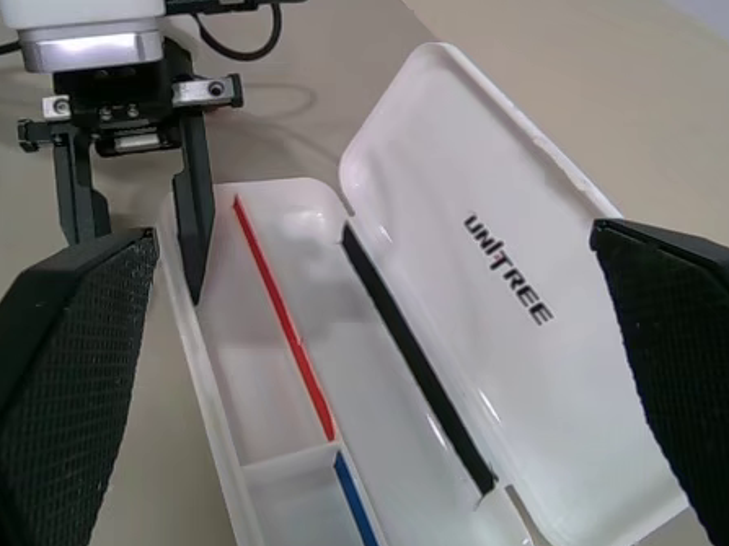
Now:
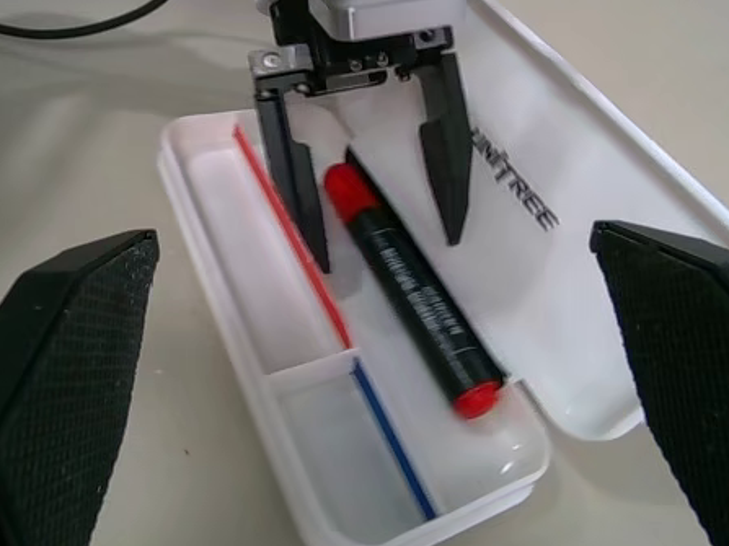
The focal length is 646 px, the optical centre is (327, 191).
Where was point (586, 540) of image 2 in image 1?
out of view
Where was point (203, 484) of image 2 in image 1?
out of view
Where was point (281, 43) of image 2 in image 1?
moved
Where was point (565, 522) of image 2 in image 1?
out of view
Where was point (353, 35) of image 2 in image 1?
moved
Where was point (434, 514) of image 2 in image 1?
out of view
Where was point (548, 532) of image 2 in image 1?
out of view
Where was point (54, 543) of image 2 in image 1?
on the gripper
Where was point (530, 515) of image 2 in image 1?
out of view
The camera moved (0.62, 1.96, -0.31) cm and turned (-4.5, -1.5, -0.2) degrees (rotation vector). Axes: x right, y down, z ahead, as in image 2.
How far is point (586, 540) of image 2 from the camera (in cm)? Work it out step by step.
Match in image 1: out of view, so can't triangulate
Depth ≈ 19.6 cm
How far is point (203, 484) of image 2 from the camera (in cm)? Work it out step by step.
Match in image 1: out of view, so can't triangulate
Depth ≈ 19.3 cm
